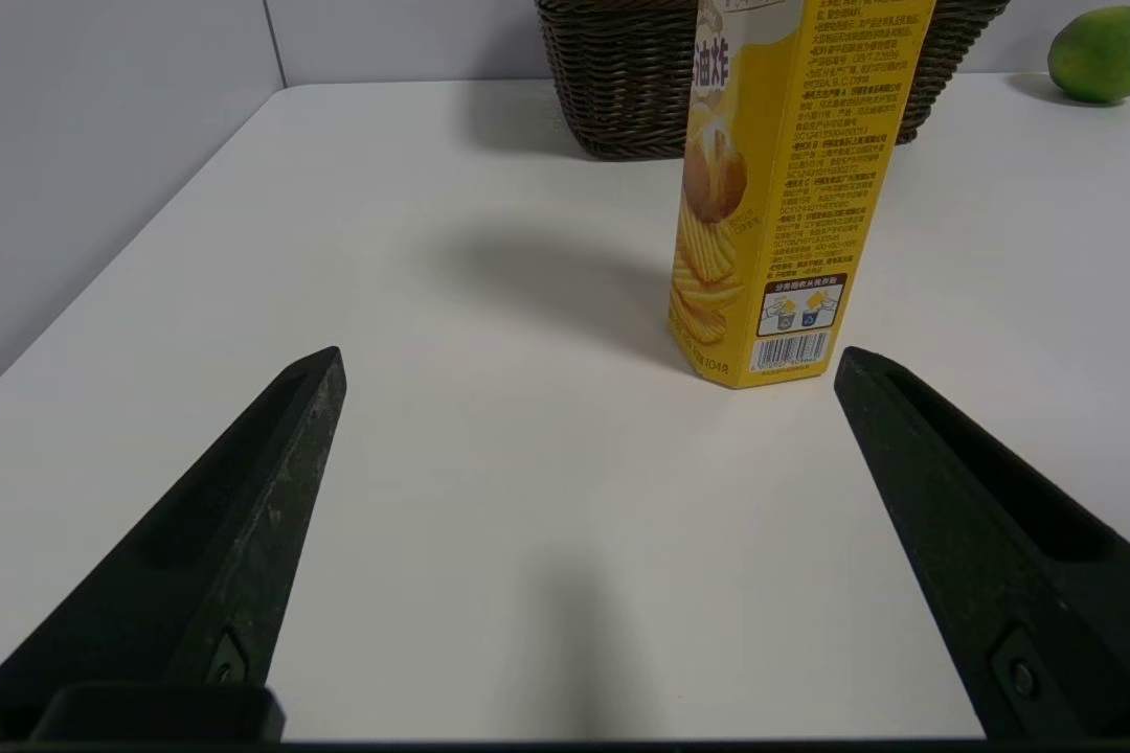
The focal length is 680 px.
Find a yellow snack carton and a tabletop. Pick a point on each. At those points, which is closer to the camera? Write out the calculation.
Yellow snack carton: pixel (787, 188), depth ≈ 22.0 cm
Tabletop: pixel (495, 471), depth ≈ 24.9 cm
Comparison: 22.0 < 24.9
Closer to the camera: yellow snack carton
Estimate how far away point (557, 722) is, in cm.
18.0
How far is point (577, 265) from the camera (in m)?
0.355
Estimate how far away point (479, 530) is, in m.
0.228
